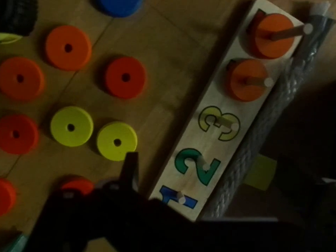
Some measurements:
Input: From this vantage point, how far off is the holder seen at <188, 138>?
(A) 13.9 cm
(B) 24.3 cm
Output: B
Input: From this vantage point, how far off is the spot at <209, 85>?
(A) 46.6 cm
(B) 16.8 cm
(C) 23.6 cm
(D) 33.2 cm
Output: C
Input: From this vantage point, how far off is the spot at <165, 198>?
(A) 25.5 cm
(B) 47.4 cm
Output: A
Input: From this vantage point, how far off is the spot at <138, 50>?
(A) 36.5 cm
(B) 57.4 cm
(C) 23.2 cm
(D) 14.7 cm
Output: C
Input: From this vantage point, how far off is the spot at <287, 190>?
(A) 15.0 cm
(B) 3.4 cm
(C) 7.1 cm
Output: A
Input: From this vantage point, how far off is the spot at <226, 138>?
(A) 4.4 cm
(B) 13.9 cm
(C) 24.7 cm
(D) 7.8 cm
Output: C
